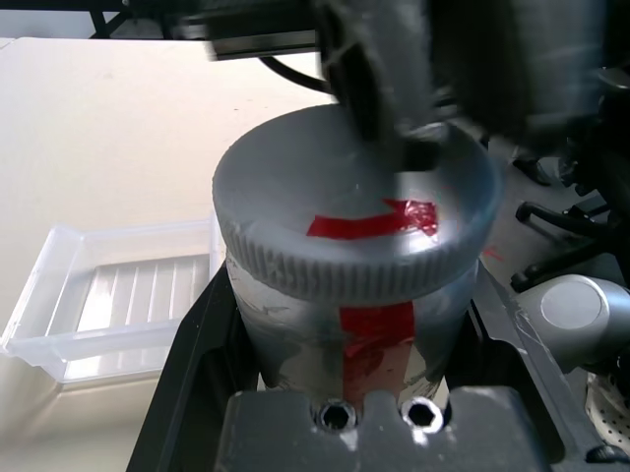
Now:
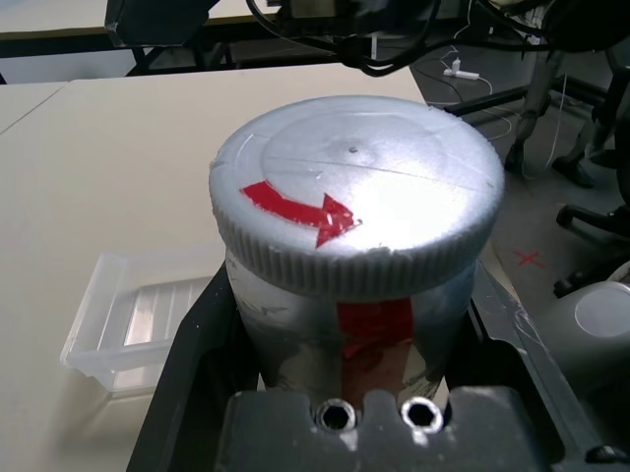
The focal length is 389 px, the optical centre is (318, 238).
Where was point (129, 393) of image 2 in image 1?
[83, 385]
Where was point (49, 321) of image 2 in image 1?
out of view
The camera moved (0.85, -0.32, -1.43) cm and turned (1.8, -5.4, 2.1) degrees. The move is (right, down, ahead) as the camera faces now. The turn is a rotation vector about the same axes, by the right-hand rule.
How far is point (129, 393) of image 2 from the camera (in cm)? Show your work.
Match in image 1: (83, 385)
Lens distortion: small
With the camera's turn undone = (83, 385) rotated by (-1.8, 5.4, -2.1) degrees = (133, 399)
Shift in y = 399 - 393 = 6 px, too small to triangulate
Depth by eye ≈ 22.6 cm
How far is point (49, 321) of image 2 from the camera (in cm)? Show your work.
Match in image 1: out of view, so can't triangulate
Depth by eye ≈ 26.5 cm
